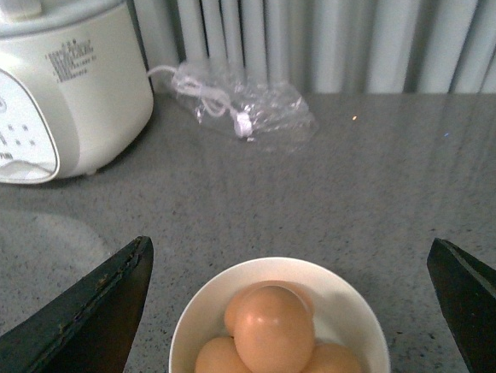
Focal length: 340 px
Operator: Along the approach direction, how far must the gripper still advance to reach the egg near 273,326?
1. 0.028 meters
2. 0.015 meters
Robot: 1.
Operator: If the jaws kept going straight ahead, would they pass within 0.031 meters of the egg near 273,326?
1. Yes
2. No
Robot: 2.
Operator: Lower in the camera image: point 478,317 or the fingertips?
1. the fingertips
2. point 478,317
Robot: 2.
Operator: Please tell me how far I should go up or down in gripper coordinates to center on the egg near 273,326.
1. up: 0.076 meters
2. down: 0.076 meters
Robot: 2.
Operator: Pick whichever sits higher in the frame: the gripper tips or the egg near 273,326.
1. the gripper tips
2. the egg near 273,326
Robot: 1.
